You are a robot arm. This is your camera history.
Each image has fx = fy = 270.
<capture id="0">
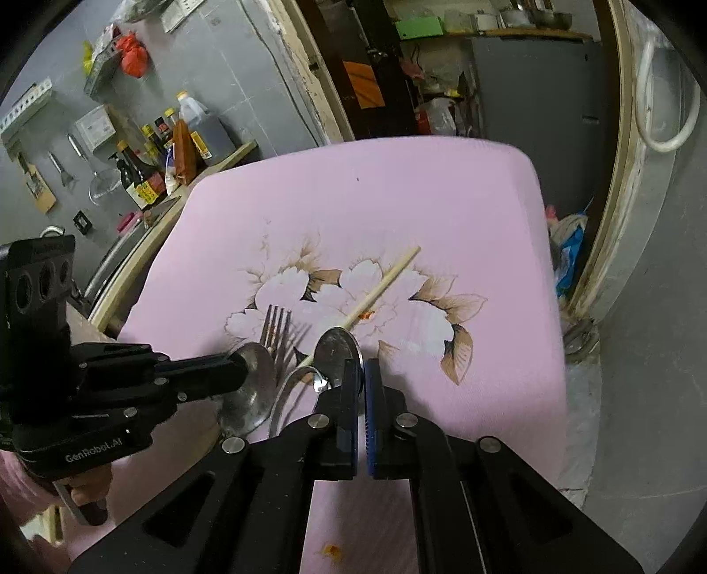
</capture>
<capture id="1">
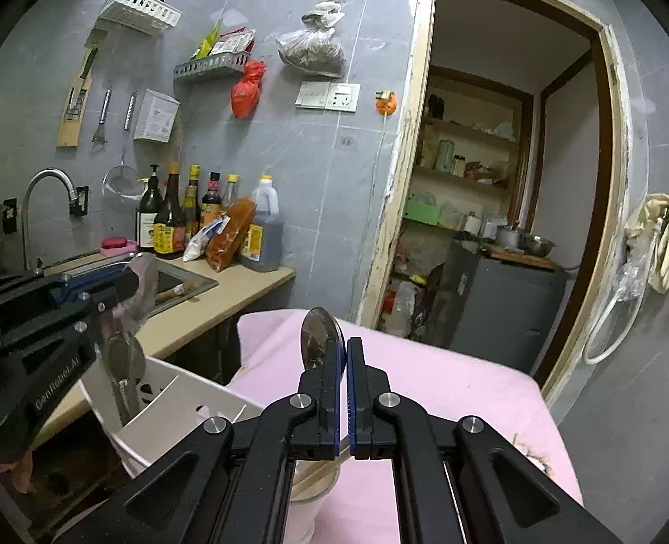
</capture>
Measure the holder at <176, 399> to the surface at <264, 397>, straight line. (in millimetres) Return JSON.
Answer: {"result_mm": 167}
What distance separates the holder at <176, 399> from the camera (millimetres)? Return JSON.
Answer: {"result_mm": 152}
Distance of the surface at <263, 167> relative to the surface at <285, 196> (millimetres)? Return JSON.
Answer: {"result_mm": 116}
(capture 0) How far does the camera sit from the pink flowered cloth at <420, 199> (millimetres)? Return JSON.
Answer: {"result_mm": 218}
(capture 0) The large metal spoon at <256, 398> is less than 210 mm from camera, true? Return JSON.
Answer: {"result": true}
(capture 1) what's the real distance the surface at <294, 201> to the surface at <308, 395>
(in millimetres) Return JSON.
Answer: {"result_mm": 715}
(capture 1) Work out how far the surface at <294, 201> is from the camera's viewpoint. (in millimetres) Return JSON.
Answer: {"result_mm": 745}
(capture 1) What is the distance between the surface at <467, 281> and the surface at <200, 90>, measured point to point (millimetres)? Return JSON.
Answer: {"result_mm": 1291}
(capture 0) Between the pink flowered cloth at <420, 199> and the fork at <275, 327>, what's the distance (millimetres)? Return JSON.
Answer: {"result_mm": 158}
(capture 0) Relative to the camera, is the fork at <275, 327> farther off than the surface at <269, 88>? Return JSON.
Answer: {"result": false}
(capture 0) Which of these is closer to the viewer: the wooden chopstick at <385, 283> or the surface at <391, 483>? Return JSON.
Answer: {"result": "surface at <391, 483>"}
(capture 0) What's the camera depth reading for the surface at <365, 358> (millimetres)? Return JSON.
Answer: {"result_mm": 153}
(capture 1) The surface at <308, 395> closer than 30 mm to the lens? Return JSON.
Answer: {"result": false}
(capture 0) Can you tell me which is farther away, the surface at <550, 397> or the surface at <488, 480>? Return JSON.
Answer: {"result": "surface at <550, 397>"}
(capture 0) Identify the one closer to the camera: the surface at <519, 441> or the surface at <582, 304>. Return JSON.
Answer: {"result": "surface at <519, 441>"}
